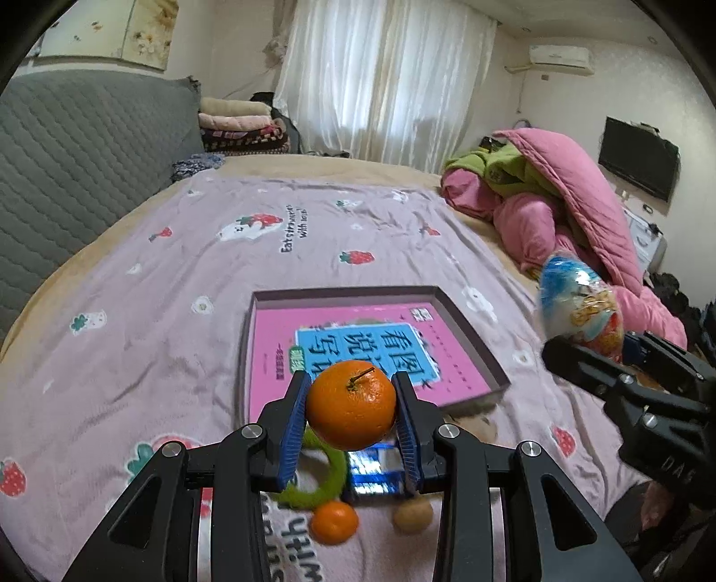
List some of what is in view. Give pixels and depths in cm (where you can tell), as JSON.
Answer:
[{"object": "bed", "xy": [134, 277], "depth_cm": 39.7}, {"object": "pink book", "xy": [277, 349], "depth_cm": 34.4}, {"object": "green ring", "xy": [322, 475]}, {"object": "box", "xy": [466, 333], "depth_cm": 38.4}, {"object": "brown ball", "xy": [413, 514], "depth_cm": 18.5}]

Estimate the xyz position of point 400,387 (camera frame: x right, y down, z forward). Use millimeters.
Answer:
(19, 33, 109)

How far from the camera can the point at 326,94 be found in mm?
2059

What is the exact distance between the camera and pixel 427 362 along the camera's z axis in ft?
1.149

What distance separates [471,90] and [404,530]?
11.486 feet

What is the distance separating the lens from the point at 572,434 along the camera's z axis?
10.56 inches

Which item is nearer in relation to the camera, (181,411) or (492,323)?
(181,411)

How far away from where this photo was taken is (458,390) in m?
0.313

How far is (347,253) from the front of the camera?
57.3 cm

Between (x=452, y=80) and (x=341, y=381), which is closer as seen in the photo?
(x=341, y=381)

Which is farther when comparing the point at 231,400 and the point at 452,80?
the point at 452,80

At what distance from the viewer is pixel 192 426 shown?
0.767ft

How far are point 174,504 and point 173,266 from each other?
51.0cm

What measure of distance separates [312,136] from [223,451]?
282.6 centimetres

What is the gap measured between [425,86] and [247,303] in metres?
2.984

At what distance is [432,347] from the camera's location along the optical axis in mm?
376

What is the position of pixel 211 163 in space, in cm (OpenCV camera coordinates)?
(-73.5, -74.3, 115.0)

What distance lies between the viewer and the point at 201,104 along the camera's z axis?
124.1cm
